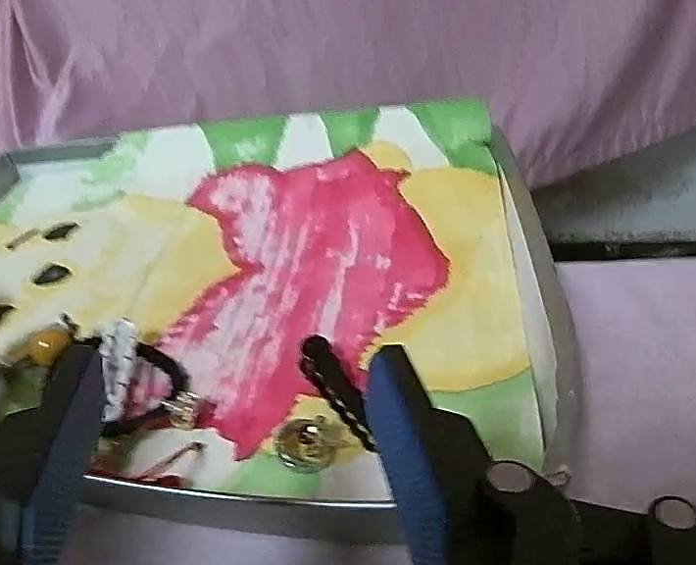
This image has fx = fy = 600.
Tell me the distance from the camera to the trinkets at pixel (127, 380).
237 millimetres

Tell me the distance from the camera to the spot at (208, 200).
349 millimetres

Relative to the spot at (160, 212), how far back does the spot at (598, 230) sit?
864 millimetres

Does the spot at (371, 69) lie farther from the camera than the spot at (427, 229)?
Yes

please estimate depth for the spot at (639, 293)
259 millimetres

